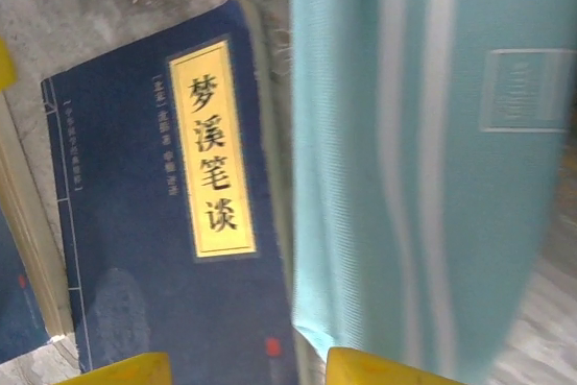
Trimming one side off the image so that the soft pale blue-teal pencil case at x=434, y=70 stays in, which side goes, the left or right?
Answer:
Left.
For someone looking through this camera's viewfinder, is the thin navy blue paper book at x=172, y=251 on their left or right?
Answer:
Left.
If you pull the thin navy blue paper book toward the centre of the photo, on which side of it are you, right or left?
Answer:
Right.
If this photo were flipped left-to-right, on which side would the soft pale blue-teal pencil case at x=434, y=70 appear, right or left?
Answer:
Left.
